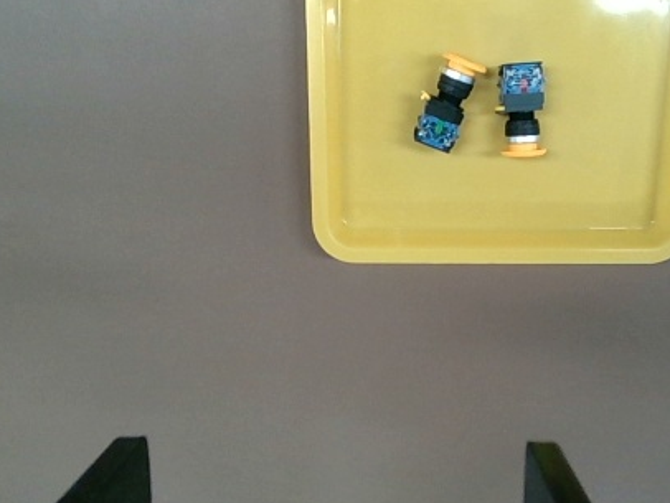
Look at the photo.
Q1. Which is nearer in depth, the point at (522, 373) or the point at (377, 0)?
A1. point at (377, 0)

Q2. In this picture, how far from the camera is the point at (382, 228)? (Unit: centimetres) Digits only.
A2. 58.4

Q3. From the camera, how far is the tray @ (631, 155)? (Unit: centimetres) Digits only.
A3. 54.3

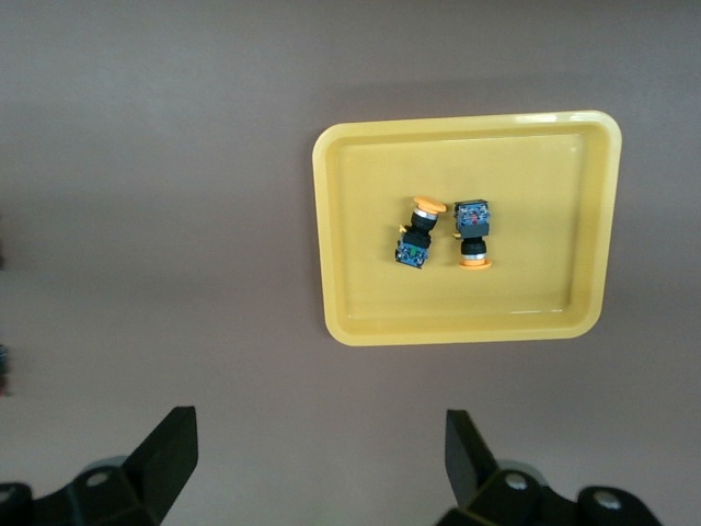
Q4. In this picture, how far from the camera is the yellow tray @ (351, 219)? (Unit: centimetres) Digits only.
A4. 51.1

Q5. From the camera, how far is the point at (83, 318)? (Unit: centimetres) Digits only.
A5. 55.9

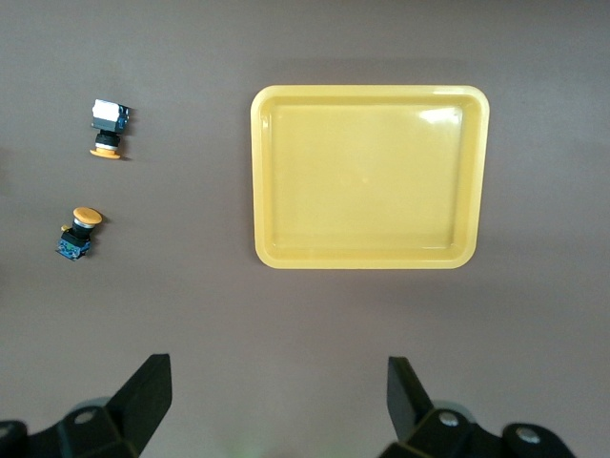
Q6. In this picture, how far from the camera is the yellow tray @ (373, 94)? (Unit: centimetres) Digits only.
A6. 51.3

Q7. From the camera, how far is the point at (418, 366)? (Unit: centimetres) Digits only.
A7. 62.6

